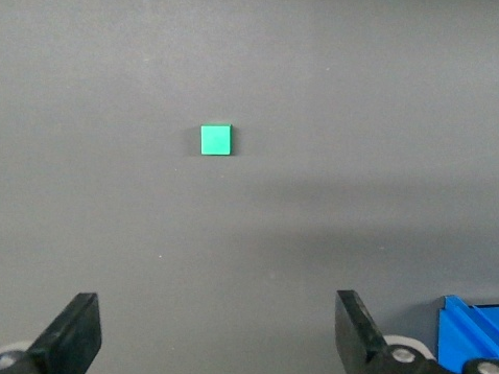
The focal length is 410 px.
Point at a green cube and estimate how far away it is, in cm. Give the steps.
Pixel: (216, 135)
Edge pixels: (216, 124), (216, 155)
Apparent size = 155 - 124 = 31 px
Physical size: about 3.8 cm
Distance = focal length * physical size / apparent size = 410 * 3.8 / 31 = 50.3 cm
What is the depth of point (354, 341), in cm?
12.2
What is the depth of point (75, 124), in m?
0.537
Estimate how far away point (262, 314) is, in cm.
58.5
